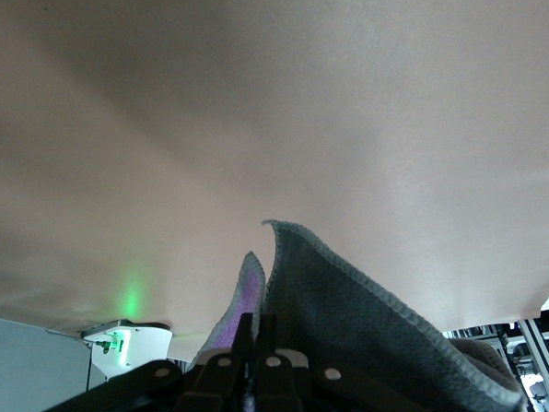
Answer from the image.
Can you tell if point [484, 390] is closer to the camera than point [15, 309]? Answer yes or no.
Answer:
yes
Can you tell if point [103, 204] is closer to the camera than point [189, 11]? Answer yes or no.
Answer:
no
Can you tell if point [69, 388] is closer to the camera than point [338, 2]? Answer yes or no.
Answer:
no
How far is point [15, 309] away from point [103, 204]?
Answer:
roughly 45.7 centimeters
